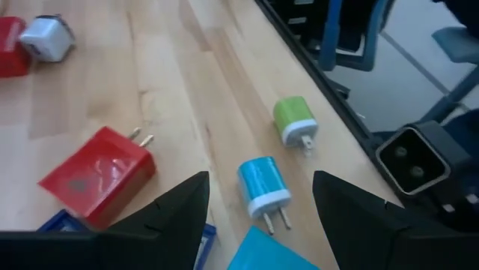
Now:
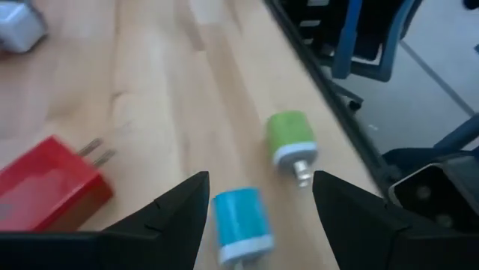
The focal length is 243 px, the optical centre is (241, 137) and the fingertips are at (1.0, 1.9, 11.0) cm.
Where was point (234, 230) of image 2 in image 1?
[258, 187]
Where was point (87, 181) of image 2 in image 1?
[140, 158]
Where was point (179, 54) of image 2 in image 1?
[190, 55]
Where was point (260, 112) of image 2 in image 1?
[264, 100]
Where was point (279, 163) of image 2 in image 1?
[287, 137]
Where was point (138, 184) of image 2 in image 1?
[173, 162]
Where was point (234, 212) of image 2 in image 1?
[256, 175]
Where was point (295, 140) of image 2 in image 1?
[298, 119]
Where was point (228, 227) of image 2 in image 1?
[254, 185]
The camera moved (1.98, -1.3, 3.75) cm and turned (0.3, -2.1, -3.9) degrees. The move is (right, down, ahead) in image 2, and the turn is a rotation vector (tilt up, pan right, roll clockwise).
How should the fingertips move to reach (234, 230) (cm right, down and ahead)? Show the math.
In image 1: (258, 187)
Lens distortion: small
Without the rotation = (258, 187) rotated by (-0.3, 2.1, 3.9) degrees = (263, 190)
Parallax in y = 190 − 230 = -40 px
Pixels from centre = 190 − 137 = 53 px
Depth = (focal length × move down − pixels from centre × move ahead) ÷ parallax = (243 × (-1.3) − 53 × 3.75) ÷ (-40) = (-315.9 − 198.75) ÷ (-40) = -514.65 ÷ (-40) = 12.9 cm
Right of the camera = (x − centre x) × depth ÷ focal length = (234 − 241) × 12.9 ÷ 243 = -0.4 cm
Down from the camera = (y − centre y) × depth ÷ focal length = (230 − 137) × 12.9 ÷ 243 = 4.9 cm
Offset = (right, down, depth) − fingertips = (-0.4, 4.9, 12.9) − (1.0, 1.9, 11.0) = (-1.4, 3.0, 1.9) cm
If I closed now, would that point be between the fingertips? no
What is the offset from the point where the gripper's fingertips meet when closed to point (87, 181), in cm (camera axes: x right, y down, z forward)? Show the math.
In image 1: (140, 158)
Lens distortion: small
Without the rotation = (140, 158) rotated by (-0.3, 2.1, 3.9) degrees = (149, 152)
Parallax in x = 149 − 87 = 62 px
Pixels from centre = 149 − 241 = -92 px
Depth = (focal length × move right − pixels from centre × move ahead) ÷ parallax = (243 × 1.98 − (-92) × 3.75) ÷ 62 = (481.14 − (-345)) ÷ 62 = 826.14 ÷ 62 = 13.3 cm
Right of the camera = (x − centre x) × depth ÷ focal length = (87 − 241) × 13.3 ÷ 243 = -8.4 cm
Down from the camera = (y − centre y) × depth ÷ focal length = (181 − 137) × 13.3 ÷ 243 = 2.4 cm
Offset = (right, down, depth) − fingertips = (-8.4, 2.4, 13.3) − (1.0, 1.9, 11.0) = (-9.4, 0.5, 2.3) cm
If I closed now, would that point be between the fingertips? no
